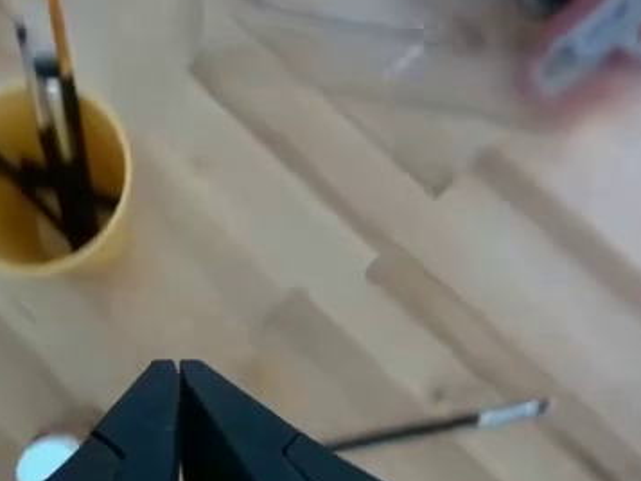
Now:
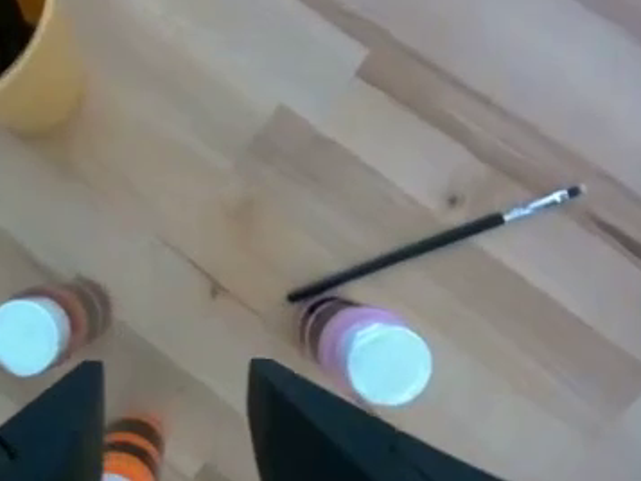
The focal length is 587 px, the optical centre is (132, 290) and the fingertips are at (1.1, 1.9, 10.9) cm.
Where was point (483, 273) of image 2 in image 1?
[452, 461]
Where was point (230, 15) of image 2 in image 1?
[265, 205]
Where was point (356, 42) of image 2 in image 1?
[368, 246]
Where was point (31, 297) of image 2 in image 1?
[57, 433]
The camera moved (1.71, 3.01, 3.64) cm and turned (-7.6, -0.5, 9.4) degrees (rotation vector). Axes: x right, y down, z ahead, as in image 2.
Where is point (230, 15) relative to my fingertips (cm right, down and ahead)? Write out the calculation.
Match in image 1: (265, 205)
Lens distortion: small
With the camera's turn undone = (265, 205) rotated by (7.6, 0.5, -9.4) degrees = (252, 102)
Shift in y = 102 - 15 = 87 px
Pixels from centre = 102 - 290 = -188 px
Depth = (focal length × move down - pixels from centre × move ahead) / shift = (587 × 3.01 - (-188) × 3.64) / 87 = (1766.87 - (-684.32)) / 87 = 2451.19 / 87 = 28.2 cm
Right of the camera = (x - centre x) × depth / focal length = (230 - 132) × 28.2 / 587 = 4.7 cm
Down from the camera = (y - centre y) × depth / focal length = (15 - 290) × 28.2 / 587 = -13.2 cm
Offset = (right, down, depth) - fingertips = (4.7, -13.2, 28.2) - (1.1, 1.9, 10.9) = (3.6, -15.1, 17.3) cm
If I closed now, would that point be between the fingertips? no
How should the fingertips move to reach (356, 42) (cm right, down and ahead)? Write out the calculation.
Match in image 1: (368, 246)
Lens distortion: small
With the camera's turn undone = (368, 246) rotated by (7.6, 0.5, -9.4) degrees = (362, 127)
Shift in y = 127 - 42 = 85 px
Pixels from centre = 127 - 290 = -163 px
Depth = (focal length × move down - pixels from centre × move ahead) / shift = (587 × 3.01 - (-163) × 3.64) / 85 = (1766.87 - (-593.32)) / 85 = 2360.19 / 85 = 27.8 cm
Right of the camera ≈ 10.7 cm
Down from the camera ≈ -11.9 cm
Offset = (right, down, depth) - fingertips = (10.7, -11.9, 27.8) - (1.1, 1.9, 10.9) = (9.6, -13.8, 16.9) cm
If I closed now, would that point be between the fingertips? no
